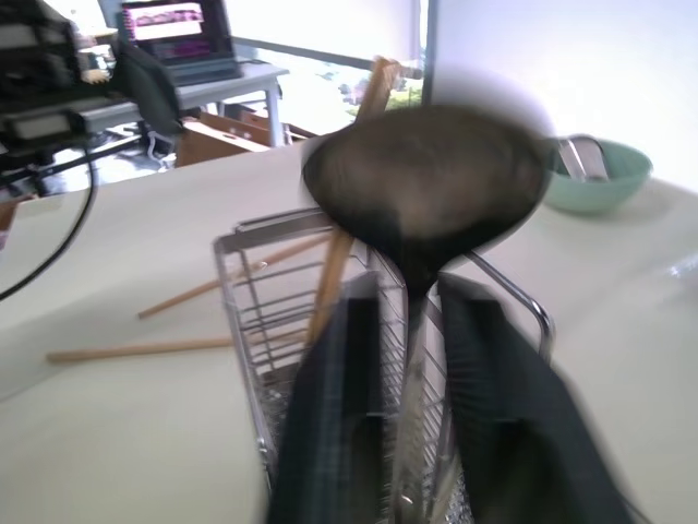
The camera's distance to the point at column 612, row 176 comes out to 54 cm.
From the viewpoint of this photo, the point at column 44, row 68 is 19 cm away.
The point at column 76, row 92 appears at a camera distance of 20 cm.
